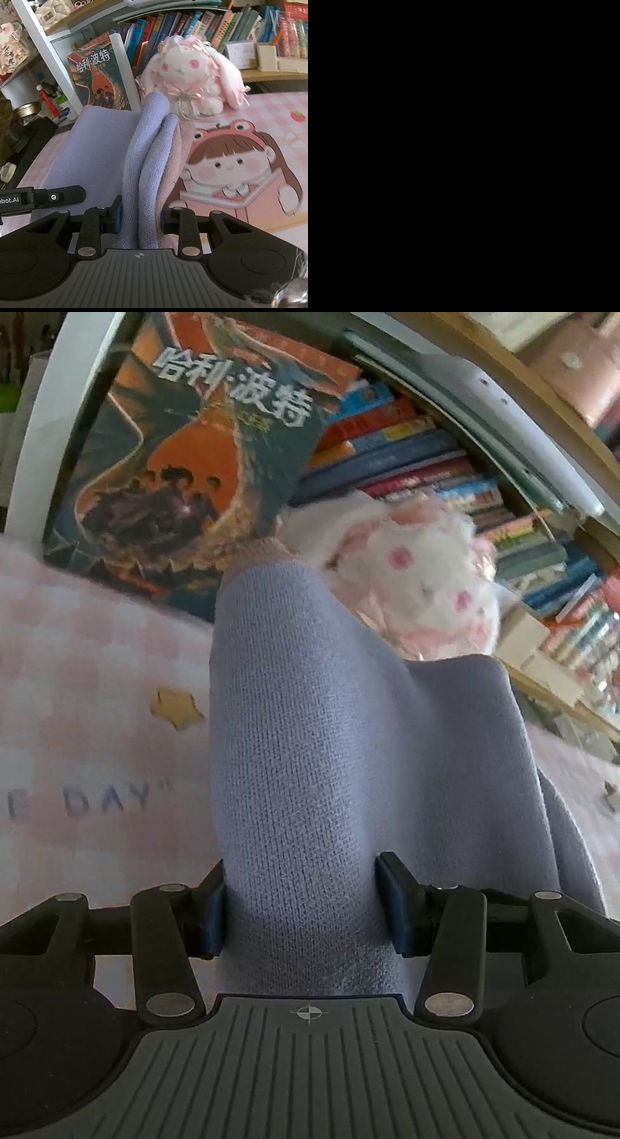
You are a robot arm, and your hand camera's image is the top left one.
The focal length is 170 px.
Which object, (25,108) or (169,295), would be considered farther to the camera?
(25,108)

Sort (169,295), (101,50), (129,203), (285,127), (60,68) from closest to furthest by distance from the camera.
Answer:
(169,295)
(129,203)
(285,127)
(101,50)
(60,68)

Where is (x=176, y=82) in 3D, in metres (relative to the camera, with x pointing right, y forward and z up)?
(0.047, 0.332, 0.144)

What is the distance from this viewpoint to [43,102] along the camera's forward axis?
2.119 ft

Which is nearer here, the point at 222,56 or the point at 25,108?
the point at 222,56

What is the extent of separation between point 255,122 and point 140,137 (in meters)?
0.279

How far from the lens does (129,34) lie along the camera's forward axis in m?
0.396

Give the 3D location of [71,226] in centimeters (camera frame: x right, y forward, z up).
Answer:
(-4.2, 7.8, -3.7)

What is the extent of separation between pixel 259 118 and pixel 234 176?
0.159 meters

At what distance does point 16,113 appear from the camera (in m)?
0.535

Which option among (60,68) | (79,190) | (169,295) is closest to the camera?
(169,295)

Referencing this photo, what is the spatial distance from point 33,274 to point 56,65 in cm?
51.1

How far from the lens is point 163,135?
0.410 feet

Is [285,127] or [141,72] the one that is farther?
[141,72]

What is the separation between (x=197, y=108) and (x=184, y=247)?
32.8 cm

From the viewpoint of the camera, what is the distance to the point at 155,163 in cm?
11.2

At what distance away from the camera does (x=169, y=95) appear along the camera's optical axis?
36.1cm

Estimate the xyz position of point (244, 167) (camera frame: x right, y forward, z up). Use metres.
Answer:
(0.138, 0.243, -0.020)

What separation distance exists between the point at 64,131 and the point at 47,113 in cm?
15.4

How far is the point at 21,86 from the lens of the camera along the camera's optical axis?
0.637 m

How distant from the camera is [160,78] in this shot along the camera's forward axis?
35.2 cm

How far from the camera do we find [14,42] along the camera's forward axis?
0.334m

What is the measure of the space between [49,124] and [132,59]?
403 mm
